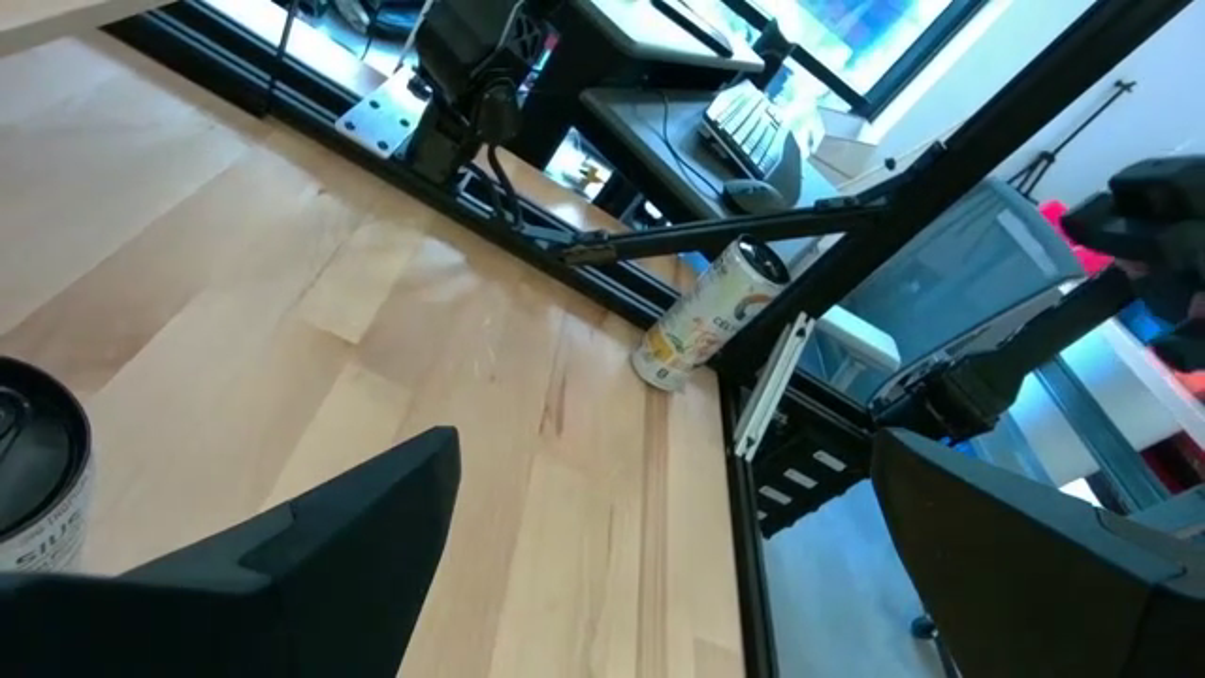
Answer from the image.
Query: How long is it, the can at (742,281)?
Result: ~0.16 m.
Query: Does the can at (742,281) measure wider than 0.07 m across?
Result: No.
